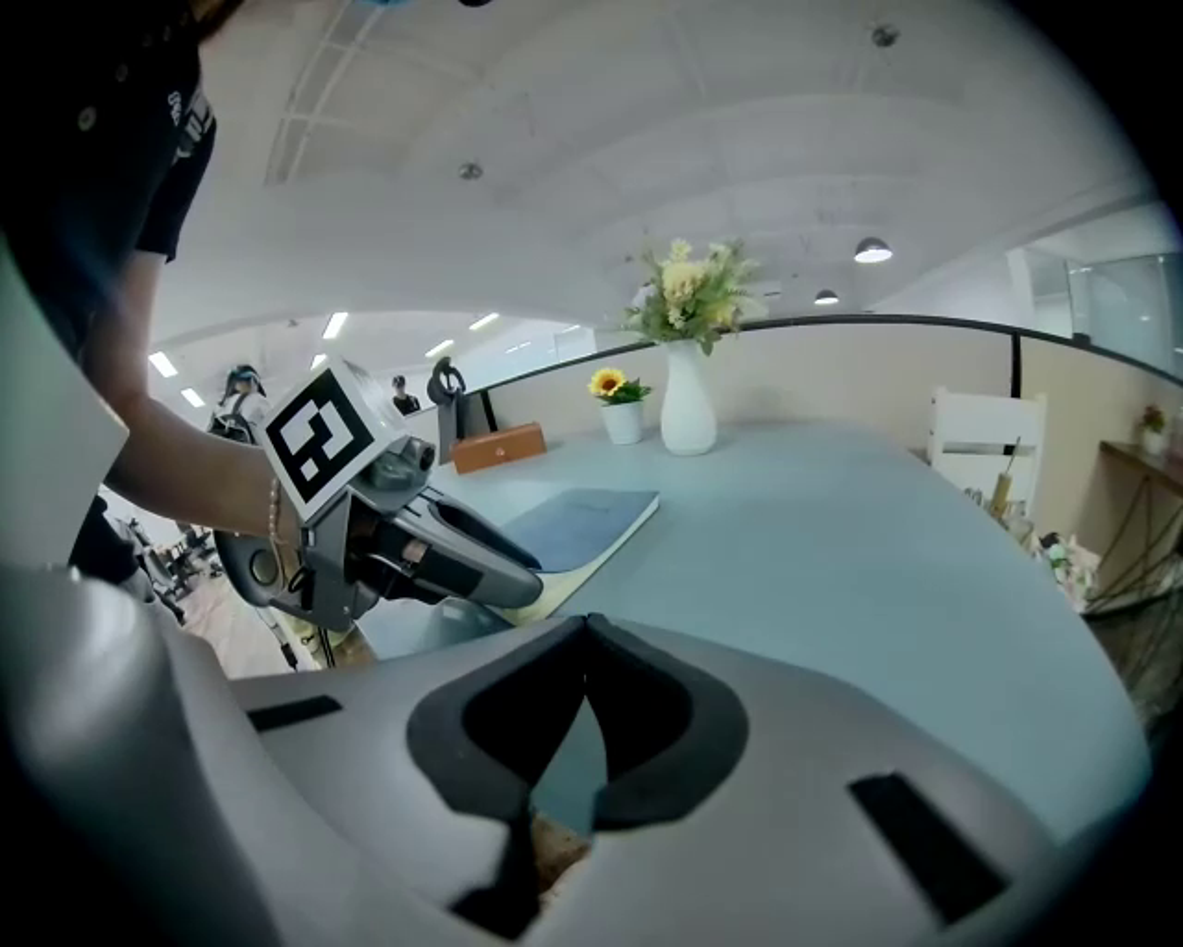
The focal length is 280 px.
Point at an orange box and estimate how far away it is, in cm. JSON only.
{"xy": [524, 442], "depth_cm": 72.4}
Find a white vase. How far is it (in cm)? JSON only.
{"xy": [688, 415], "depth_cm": 46.4}
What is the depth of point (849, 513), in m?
0.22
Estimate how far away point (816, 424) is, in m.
0.54
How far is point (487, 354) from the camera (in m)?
5.07
